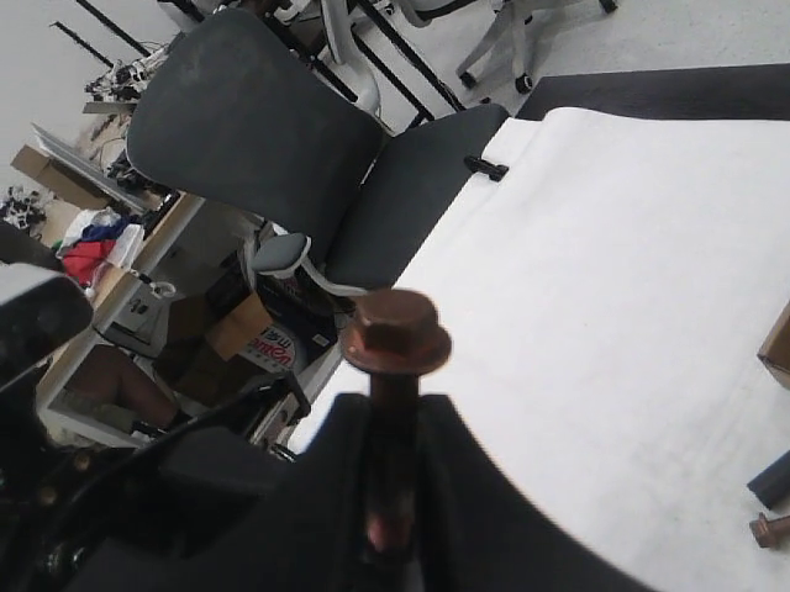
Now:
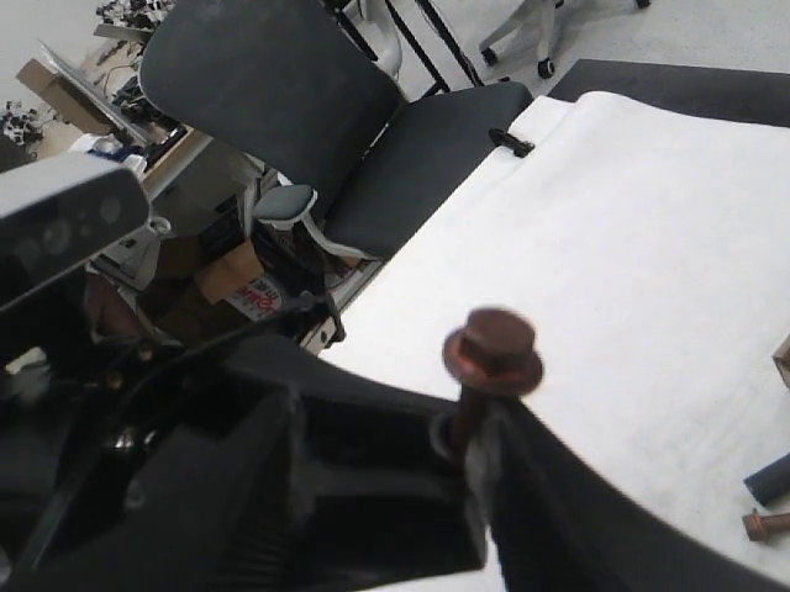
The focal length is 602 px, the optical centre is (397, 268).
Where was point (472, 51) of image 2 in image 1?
[449, 77]
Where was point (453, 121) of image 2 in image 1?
[437, 149]
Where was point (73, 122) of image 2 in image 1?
[70, 201]
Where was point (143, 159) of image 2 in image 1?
[141, 228]
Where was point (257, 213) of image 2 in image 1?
[256, 266]
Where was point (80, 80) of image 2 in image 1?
[74, 159]
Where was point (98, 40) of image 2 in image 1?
[89, 117]
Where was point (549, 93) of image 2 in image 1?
[517, 114]
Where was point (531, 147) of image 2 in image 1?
[505, 170]
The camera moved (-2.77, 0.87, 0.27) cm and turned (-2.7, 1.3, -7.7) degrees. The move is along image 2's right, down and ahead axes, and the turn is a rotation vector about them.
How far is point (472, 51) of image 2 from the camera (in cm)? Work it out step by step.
In image 1: (449, 77)
Lens distortion: small
With the camera's turn undone = (449, 77) rotated by (2.7, -1.3, 7.7) degrees = (463, 54)
Shift in x = 463 − 472 = -9 px, too small to triangulate
Estimated depth ≈ 255.9 cm
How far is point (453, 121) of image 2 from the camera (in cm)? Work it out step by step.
In image 1: (437, 149)
Lens distortion: small
With the camera's turn undone = (437, 149) rotated by (2.7, -1.3, 7.7) degrees = (441, 125)
Shift in x = 441 − 453 = -12 px
Pixels from centre = 441 − 397 = 44 px
Depth = (focal length × move right − pixels from centre × move ahead) / shift = (602 × (-2.77) − 44 × 0.27) / (-12) = (-1667.54 − 11.88) / (-12) = -1679.42 / (-12) = 140.0 cm
